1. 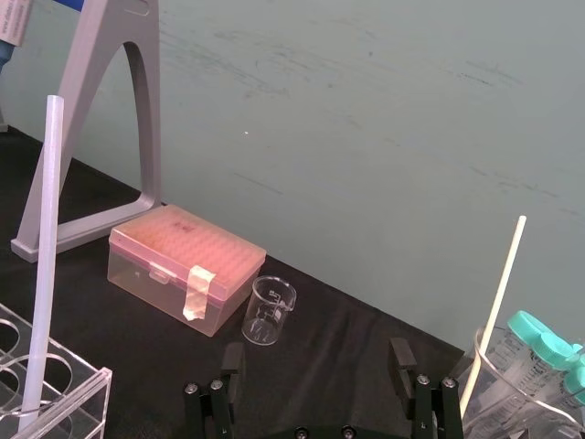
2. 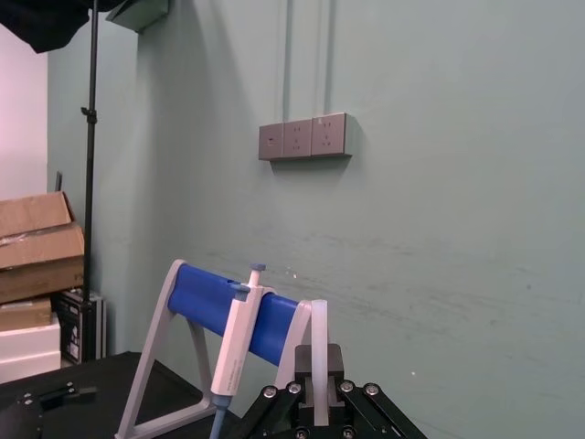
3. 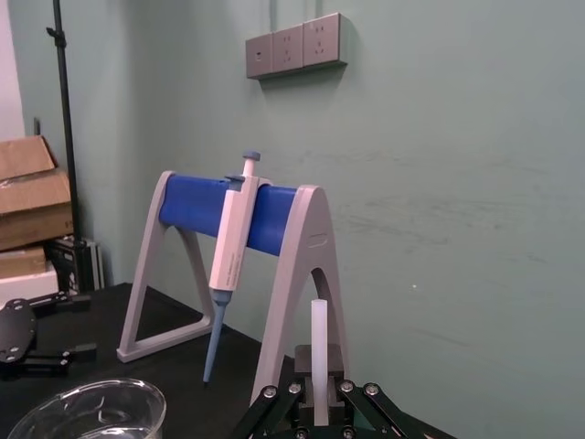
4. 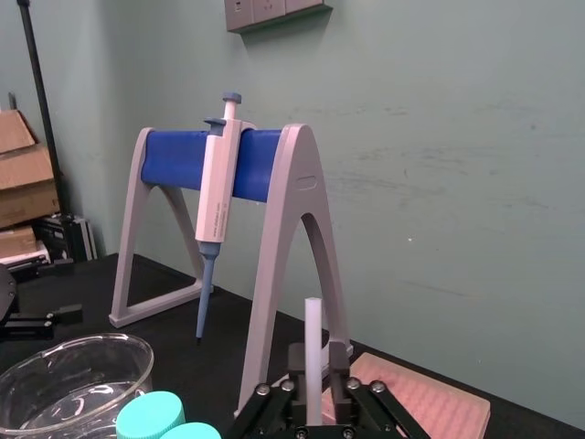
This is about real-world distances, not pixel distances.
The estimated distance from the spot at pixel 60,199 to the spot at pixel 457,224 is 1.087 meters.
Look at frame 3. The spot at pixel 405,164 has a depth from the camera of 0.673 meters.
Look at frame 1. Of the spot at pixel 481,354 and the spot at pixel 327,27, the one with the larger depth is the spot at pixel 327,27.
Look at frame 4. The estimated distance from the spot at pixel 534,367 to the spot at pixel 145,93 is 1.196 meters.
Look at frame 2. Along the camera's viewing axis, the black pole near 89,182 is 1.081 meters out.
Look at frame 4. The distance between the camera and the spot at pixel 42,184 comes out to 1.546 meters.
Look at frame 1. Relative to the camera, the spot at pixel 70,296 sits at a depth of 0.295 meters.
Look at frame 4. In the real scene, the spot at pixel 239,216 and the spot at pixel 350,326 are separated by 0.394 meters, point to point.
